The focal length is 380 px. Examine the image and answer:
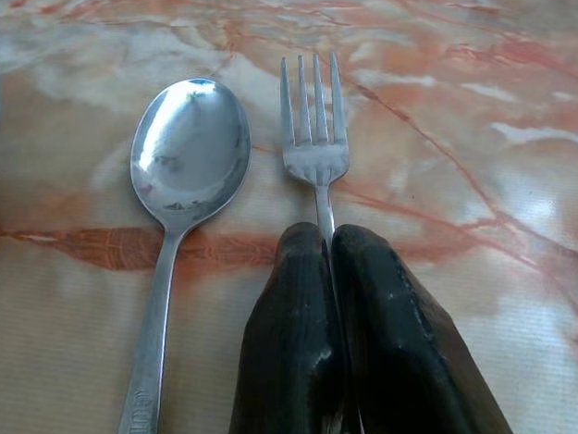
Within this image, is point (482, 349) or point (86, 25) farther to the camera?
point (86, 25)

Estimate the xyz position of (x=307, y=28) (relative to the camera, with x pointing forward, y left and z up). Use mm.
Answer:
(195, -10, 100)

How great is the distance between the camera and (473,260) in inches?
4.30

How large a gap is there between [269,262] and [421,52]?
0.452 ft

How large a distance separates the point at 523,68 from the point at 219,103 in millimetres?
144

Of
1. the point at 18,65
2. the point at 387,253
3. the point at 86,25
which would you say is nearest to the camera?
the point at 387,253

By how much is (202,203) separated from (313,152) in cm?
4.4

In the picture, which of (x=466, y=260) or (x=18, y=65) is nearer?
(x=466, y=260)

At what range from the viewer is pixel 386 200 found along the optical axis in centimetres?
12.3

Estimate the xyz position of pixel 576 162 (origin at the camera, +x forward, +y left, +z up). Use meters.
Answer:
(0.133, -0.104, 0.020)

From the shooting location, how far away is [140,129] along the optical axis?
0.122 metres

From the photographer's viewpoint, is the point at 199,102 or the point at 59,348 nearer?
the point at 59,348

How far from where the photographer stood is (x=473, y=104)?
0.508 ft

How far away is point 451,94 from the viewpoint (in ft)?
0.521

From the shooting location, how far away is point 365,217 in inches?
4.66

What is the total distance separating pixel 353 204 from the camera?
0.399 ft

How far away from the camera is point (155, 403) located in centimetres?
8.3

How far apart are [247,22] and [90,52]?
0.265 feet

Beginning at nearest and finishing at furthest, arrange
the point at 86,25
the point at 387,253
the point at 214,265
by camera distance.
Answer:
the point at 387,253 → the point at 214,265 → the point at 86,25

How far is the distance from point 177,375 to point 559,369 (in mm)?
92

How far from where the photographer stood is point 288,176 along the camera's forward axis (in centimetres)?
13.0

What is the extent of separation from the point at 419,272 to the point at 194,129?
0.273 feet

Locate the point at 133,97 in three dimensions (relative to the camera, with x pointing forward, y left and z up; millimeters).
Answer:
(157, 66, 51)
